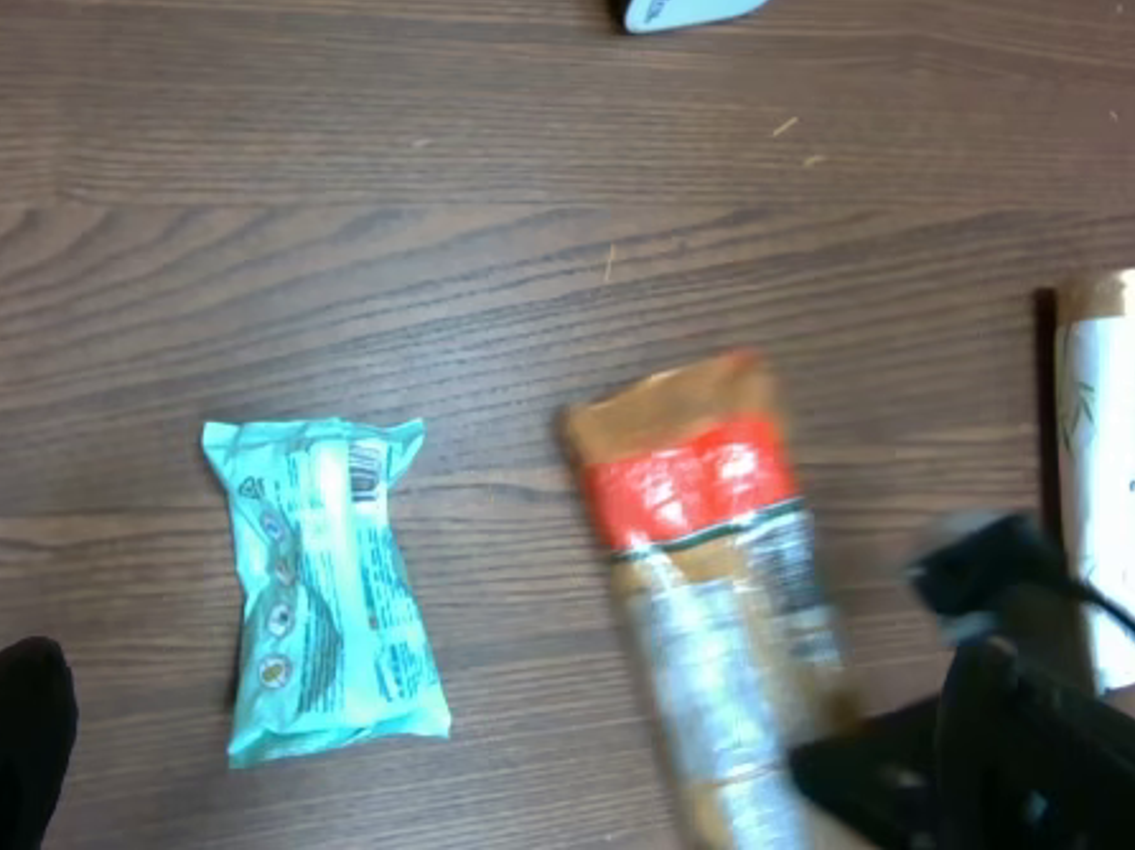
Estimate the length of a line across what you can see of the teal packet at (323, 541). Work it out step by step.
Physical size ≈ 12.4 cm
Edge pixels: (313, 420), (340, 747)
Apparent size = √((340 − 313)² + (747 − 420)²) = 328 px
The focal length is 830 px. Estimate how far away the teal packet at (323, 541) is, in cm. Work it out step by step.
Depth = focal length × physical size ÷ apparent size = 830 × 12.4 ÷ 328 = 31.4 cm
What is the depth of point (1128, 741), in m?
0.065
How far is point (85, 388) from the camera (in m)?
0.325
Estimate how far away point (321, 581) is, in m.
0.309
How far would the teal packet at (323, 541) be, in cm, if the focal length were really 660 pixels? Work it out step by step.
Depth = focal length × physical size ÷ apparent size = 660 × 12.4 ÷ 328 = 25.0 cm
